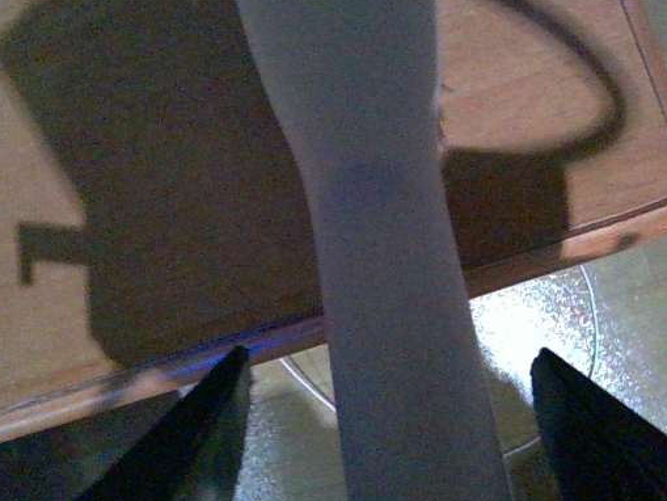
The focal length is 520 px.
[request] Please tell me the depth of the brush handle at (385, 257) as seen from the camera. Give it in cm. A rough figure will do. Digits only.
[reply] 8
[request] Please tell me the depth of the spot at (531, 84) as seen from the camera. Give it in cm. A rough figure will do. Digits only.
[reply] 13
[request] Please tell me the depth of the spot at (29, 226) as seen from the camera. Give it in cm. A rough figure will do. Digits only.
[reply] 16
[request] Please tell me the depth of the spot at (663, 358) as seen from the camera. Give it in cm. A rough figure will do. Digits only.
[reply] 62
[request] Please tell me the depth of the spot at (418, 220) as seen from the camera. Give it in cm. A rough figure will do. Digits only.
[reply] 9
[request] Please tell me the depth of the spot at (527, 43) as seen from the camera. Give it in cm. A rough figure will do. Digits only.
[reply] 13
